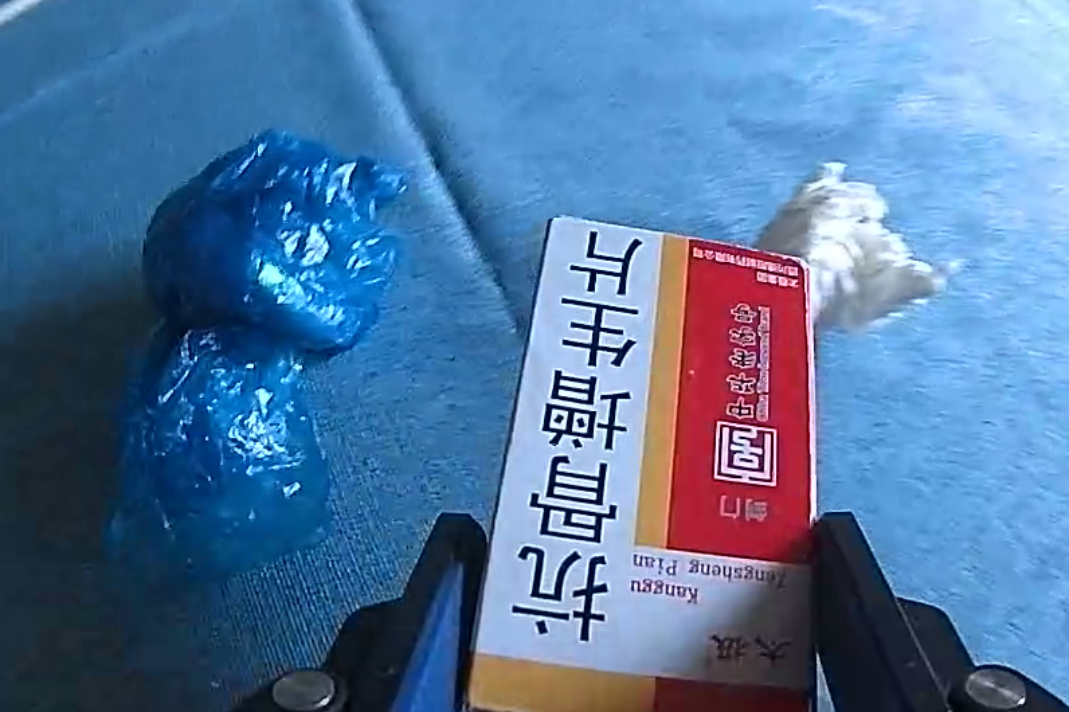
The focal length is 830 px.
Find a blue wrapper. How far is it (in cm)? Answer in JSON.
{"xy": [270, 241], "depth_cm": 19.3}
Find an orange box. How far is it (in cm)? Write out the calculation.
Pixel: (657, 495)
Edge pixels: (504, 470), (814, 513)
Size in the image = sqrt((814 - 504)**2 + (513 - 470)**2) = 313 px
Real size ~ 4.5 cm
Distance from the camera = focal length * real size / size in the image = 830 * 4.5 / 313 = 11.9 cm
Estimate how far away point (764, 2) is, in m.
0.40
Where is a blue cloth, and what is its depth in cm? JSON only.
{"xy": [568, 10], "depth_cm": 37.5}
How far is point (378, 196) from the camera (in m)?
0.21
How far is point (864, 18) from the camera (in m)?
0.40
